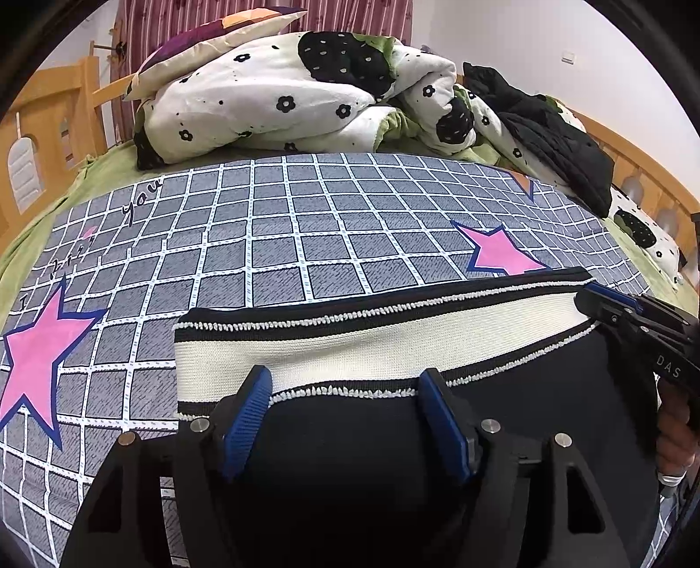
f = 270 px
So which is further, the bed near x=305, y=244 or the crumpled white quilt near x=279, y=109?
The crumpled white quilt sits farther back.

Let me know the depth of the spot at x=207, y=391. (in mm)
It's roughly 91 millimeters from the lens.

Range to the spot at x=253, y=291? (in mm)
It's roughly 180 millimeters from the lens.

Does the spot at x=348, y=263 lie beyond 110 millimeters of the camera? Write 1 for yes and 0 for no.
1

Distance of the spot at x=319, y=471 from camera < 57 millimeters? Write 1 for yes and 0 for no.
0

Of the two, the spot at x=350, y=73 and the spot at x=338, y=412, which is closest to the camera?
Closer: the spot at x=338, y=412

How far apart are the bed near x=305, y=244 and the crumpled white quilt near x=279, y=109 in real space, point to point? (in mm)
Somewhere around 244 millimeters.

